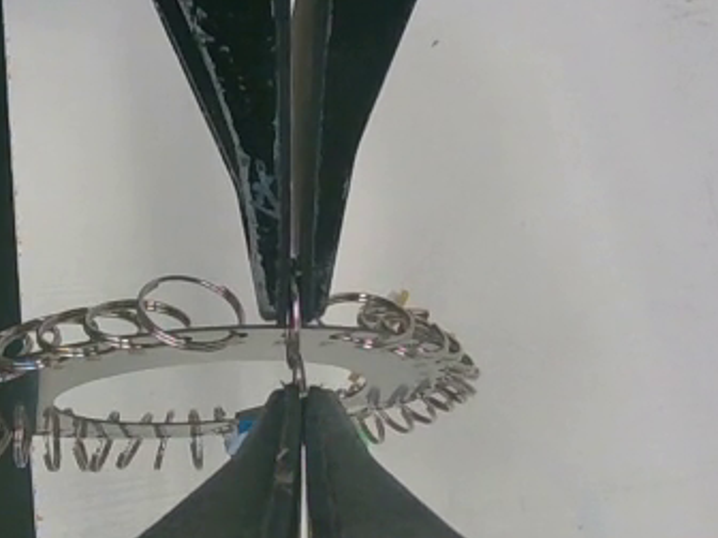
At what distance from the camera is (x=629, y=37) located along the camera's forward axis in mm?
597

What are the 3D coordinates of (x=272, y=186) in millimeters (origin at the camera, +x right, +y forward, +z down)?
(-16, 153, -15)

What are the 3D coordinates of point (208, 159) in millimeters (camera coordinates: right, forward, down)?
(-90, 496, -65)

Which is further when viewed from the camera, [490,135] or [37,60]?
[490,135]

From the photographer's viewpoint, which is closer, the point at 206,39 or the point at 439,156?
the point at 206,39

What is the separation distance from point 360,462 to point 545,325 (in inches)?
16.67

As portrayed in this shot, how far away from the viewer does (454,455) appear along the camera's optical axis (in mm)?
475

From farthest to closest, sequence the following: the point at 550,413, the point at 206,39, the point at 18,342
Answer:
the point at 550,413
the point at 18,342
the point at 206,39

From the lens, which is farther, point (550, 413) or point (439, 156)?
point (439, 156)

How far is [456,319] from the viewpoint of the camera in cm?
50.1

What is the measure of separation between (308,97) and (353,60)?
1.1cm

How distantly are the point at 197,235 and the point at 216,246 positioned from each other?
1.3 cm

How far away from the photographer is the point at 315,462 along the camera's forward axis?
0.106 metres

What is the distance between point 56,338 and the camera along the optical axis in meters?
0.186

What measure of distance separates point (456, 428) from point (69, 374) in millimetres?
323

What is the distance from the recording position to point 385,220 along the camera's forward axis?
0.511 meters

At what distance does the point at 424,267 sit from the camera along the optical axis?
19.99 inches

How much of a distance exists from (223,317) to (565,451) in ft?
0.703

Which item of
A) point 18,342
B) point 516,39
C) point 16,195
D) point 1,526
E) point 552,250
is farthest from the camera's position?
point 516,39

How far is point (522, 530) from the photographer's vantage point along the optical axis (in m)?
0.471

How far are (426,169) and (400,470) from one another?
7.36 inches

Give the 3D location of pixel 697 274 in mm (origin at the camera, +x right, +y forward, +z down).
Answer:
(218, 550, 4)

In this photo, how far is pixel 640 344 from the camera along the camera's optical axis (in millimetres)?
524
